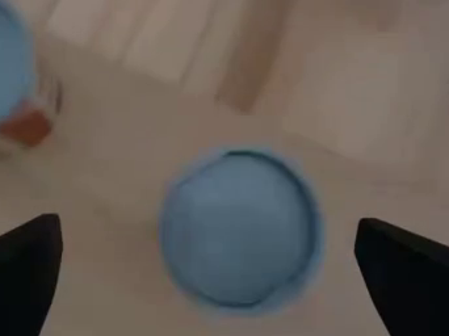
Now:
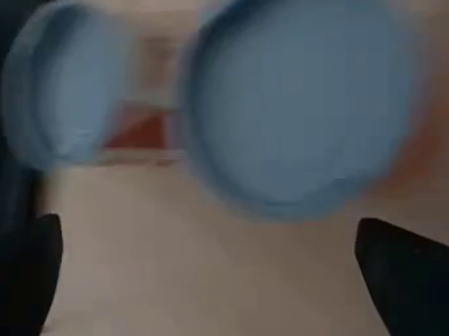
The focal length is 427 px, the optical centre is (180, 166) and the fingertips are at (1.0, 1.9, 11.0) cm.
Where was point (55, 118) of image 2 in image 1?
out of view
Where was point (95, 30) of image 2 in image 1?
out of view
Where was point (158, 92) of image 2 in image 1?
[43, 99]
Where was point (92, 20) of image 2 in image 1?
out of view
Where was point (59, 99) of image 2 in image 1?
out of view
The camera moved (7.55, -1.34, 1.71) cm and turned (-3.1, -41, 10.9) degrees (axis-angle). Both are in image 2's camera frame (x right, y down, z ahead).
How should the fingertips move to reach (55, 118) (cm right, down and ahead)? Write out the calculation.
In image 1: out of view, so can't triangulate
Depth by eye: about 16.9 cm
Right of the camera = (x - centre x) * depth / focal length = (55 - 180) * 16.9 / 427 = -4.9 cm
Down from the camera = (y - centre y) * depth / focal length = (118 - 166) * 16.9 / 427 = -1.9 cm
Offset = (right, down, depth) - fingertips = (-4.9, -1.9, 16.9) - (1.0, 1.9, 11.0) = (-5.9, -3.8, 5.9) cm
Between the fingers? no
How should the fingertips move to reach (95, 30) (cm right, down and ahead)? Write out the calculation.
In image 1: out of view, so can't triangulate
Depth by eye: about 15.3 cm
Right of the camera = (x - centre x) * depth / focal length = (95 - 180) * 15.3 / 427 = -3.0 cm
Down from the camera = (y - centre y) * depth / focal length = (30 - 166) * 15.3 / 427 = -4.9 cm
Offset = (right, down, depth) - fingertips = (-3.0, -4.9, 15.3) - (1.0, 1.9, 11.0) = (-4.0, -6.8, 4.3) cm
Between the fingers? no
